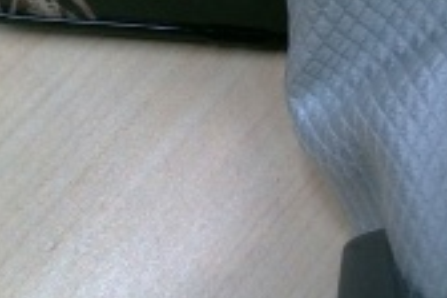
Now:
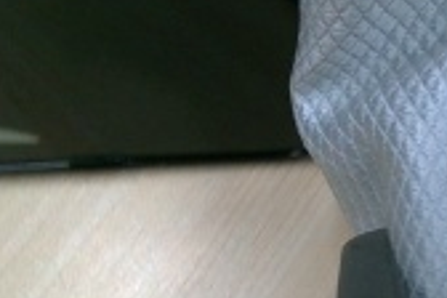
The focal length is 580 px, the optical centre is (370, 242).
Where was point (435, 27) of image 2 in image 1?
moved
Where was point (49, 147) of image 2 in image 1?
[179, 2]
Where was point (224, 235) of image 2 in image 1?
hidden
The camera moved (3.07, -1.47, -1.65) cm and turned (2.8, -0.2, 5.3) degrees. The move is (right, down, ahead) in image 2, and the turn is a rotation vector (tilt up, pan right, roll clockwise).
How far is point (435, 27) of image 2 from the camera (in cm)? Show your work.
In image 1: it moved, so can't triangulate
Estimated depth ≈ 8.2 cm
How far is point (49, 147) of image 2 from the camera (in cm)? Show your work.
In image 1: (179, 2)
Lens distortion: small
Without the rotation = (179, 2) rotated by (-2.8, 0.2, -5.3) degrees = (165, 53)
Shift in x = 165 − 49 = 116 px
Pixels from centre = 165 − 370 = -205 px
Depth = (focal length × move right − pixels from centre × move ahead) ÷ shift = (580 × 3.07 − (-205) × (-1.65)) ÷ 116 = (1780.6 − 338.25) ÷ 116 = 1442.35 ÷ 116 = 12.4 cm
